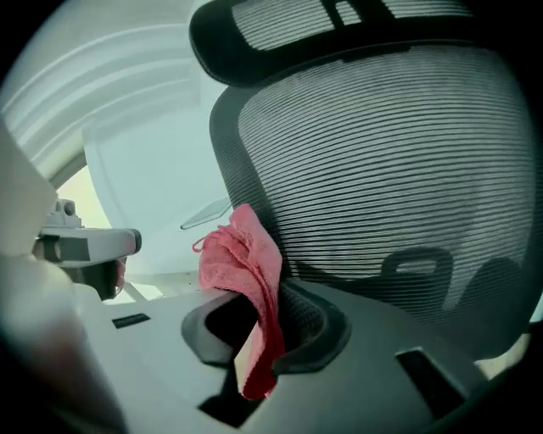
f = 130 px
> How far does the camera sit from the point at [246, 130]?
Depth: 6.2 in.
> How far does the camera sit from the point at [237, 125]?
Depth: 6.4 in.
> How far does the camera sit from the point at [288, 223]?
Depth: 5.8 in.
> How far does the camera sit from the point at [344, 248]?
Depth: 4.5 in.
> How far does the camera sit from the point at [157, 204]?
Depth: 30.0 in.
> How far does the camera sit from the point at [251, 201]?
Depth: 6.6 in.
